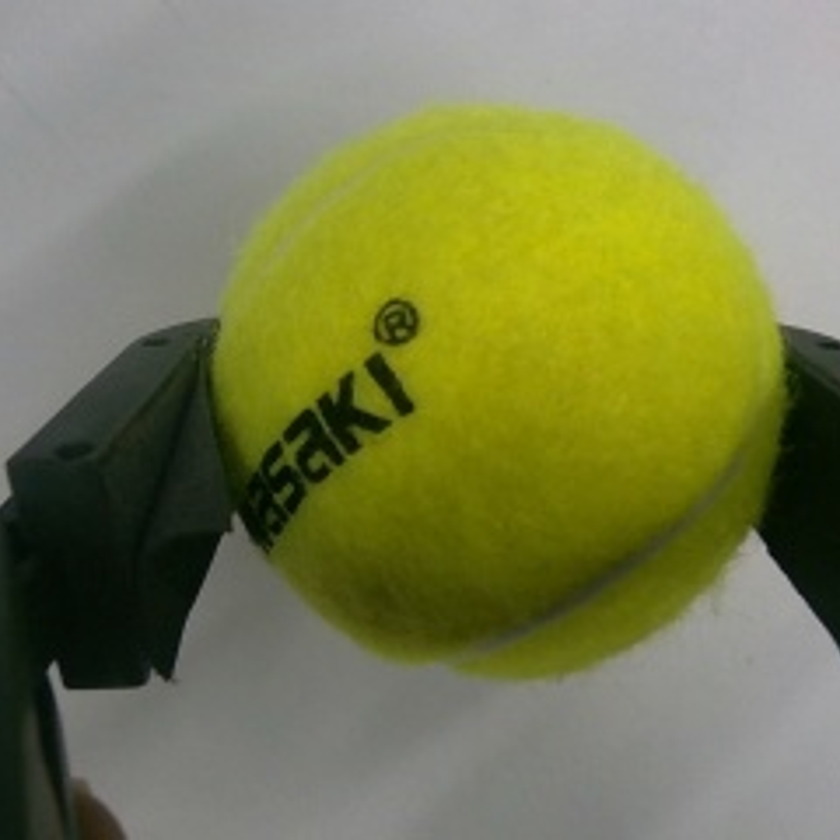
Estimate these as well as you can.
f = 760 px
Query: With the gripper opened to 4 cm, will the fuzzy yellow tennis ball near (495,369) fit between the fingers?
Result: No
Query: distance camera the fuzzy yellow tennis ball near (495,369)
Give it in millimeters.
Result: 75 mm.
